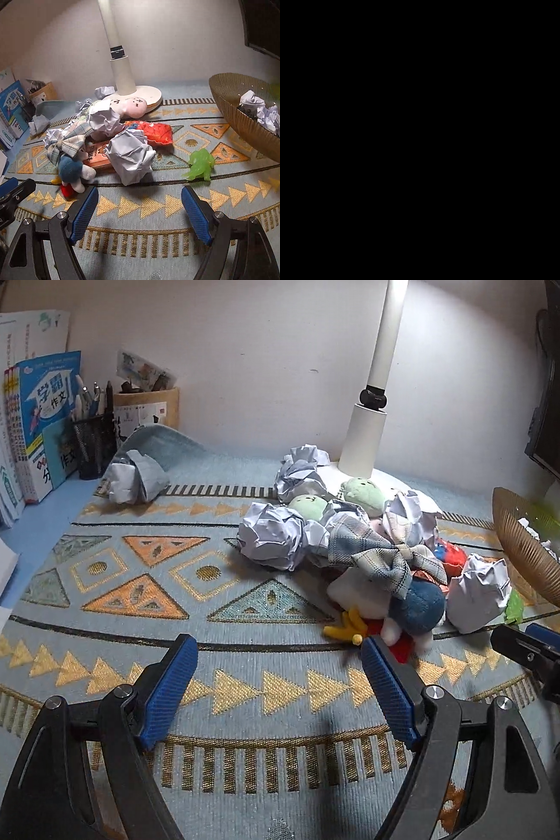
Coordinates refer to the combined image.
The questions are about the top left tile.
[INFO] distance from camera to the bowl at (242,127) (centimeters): 12.7
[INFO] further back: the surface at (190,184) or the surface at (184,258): surface at (190,184)
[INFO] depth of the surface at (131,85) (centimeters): 32.5
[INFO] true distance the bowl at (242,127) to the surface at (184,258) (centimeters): 16.1
